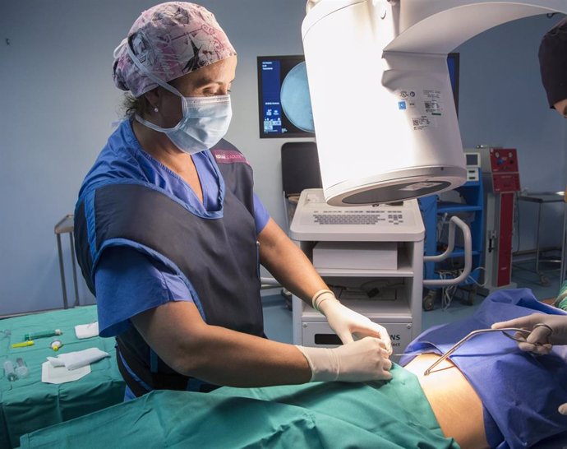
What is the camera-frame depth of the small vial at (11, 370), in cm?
146.9
